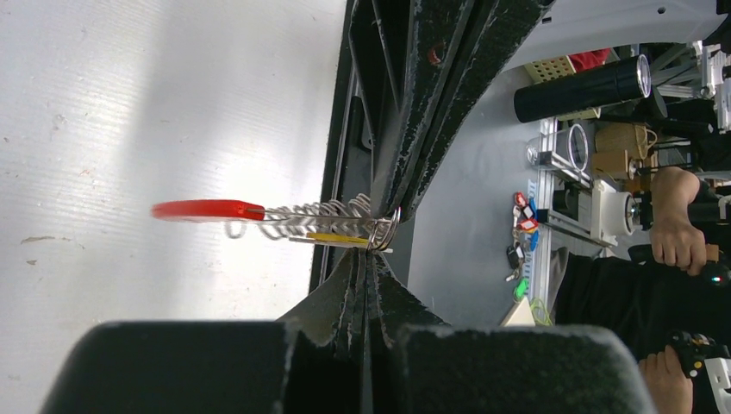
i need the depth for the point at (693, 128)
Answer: 301.9 cm
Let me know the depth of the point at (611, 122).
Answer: 324.5 cm
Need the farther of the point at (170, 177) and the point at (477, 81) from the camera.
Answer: the point at (170, 177)
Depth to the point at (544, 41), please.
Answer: 35.6 cm
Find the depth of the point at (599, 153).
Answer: 329.0 cm
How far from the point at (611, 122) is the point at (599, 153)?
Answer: 28.9 cm
